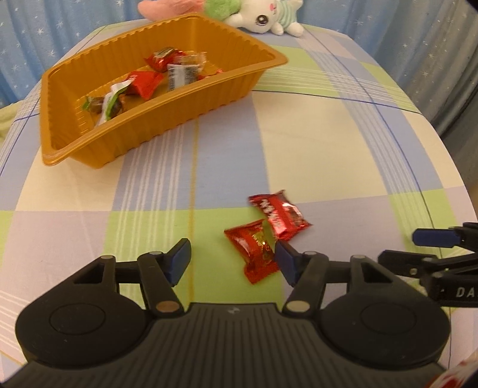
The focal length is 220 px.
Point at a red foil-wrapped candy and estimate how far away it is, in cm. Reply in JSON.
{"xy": [286, 220], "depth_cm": 17.7}
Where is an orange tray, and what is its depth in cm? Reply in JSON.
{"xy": [68, 132], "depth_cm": 19.9}
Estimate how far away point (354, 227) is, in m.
0.19
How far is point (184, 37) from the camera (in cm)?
30.4
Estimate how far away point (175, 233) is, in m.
0.18
